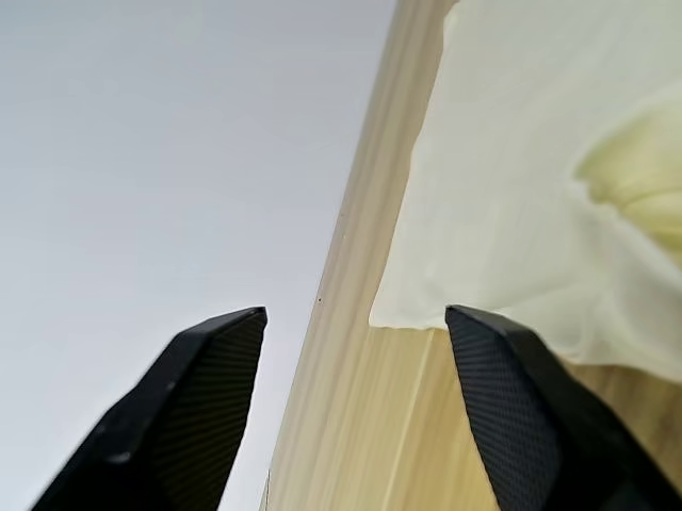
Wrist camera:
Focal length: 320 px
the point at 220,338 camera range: 7.0 centimetres
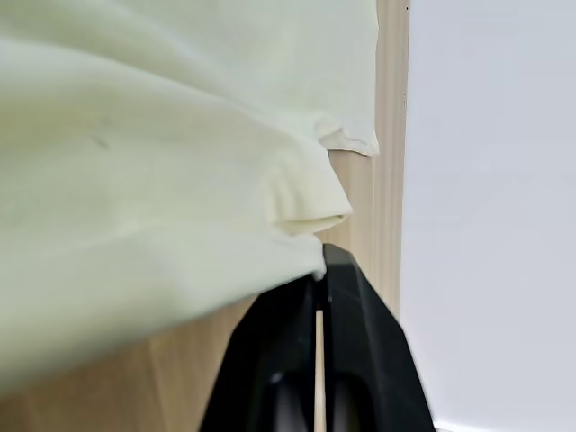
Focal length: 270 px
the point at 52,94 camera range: 7.0 centimetres
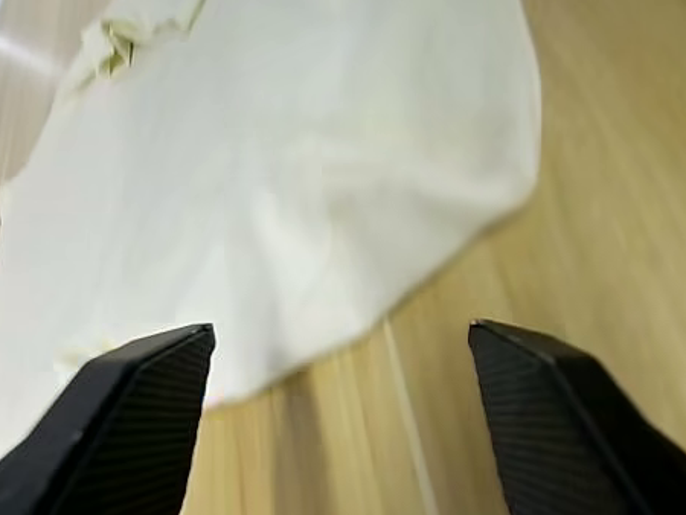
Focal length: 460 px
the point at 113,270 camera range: 24.4 centimetres
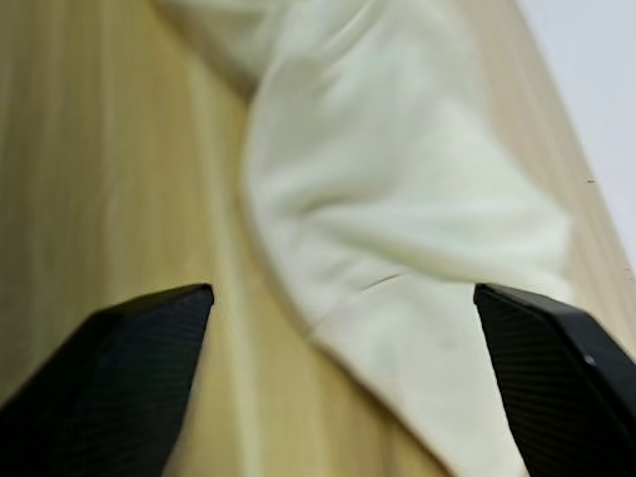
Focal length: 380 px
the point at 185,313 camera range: 8.4 centimetres
